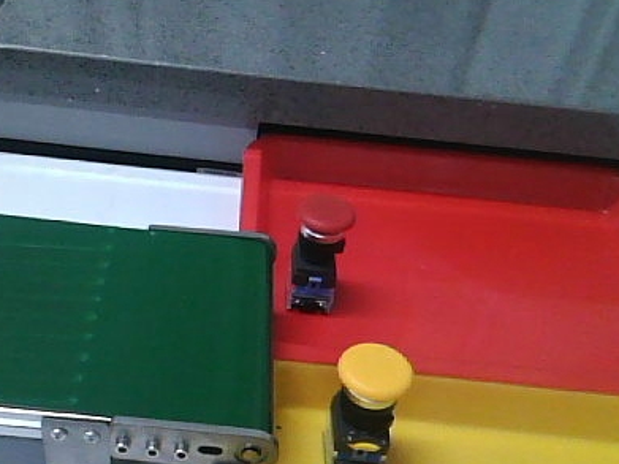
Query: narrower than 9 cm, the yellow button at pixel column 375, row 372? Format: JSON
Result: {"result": true}
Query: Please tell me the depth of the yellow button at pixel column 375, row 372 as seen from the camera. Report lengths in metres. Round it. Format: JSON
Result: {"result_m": 0.39}
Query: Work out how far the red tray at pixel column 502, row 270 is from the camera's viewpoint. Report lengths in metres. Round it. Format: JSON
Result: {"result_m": 0.58}
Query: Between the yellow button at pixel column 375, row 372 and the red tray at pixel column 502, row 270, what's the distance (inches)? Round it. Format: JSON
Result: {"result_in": 9}
